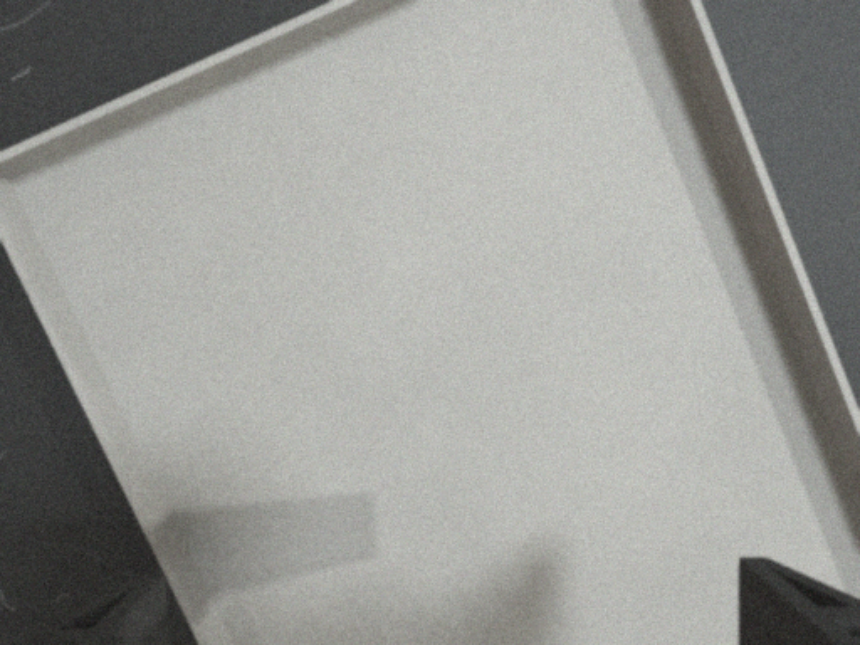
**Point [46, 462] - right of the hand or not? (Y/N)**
N

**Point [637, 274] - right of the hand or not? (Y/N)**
Y

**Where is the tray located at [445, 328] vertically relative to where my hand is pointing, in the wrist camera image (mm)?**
Up: 43 mm

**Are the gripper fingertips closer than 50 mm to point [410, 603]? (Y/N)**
N

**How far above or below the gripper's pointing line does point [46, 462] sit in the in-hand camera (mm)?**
Up: 8 mm

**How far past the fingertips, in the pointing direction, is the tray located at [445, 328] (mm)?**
54 mm

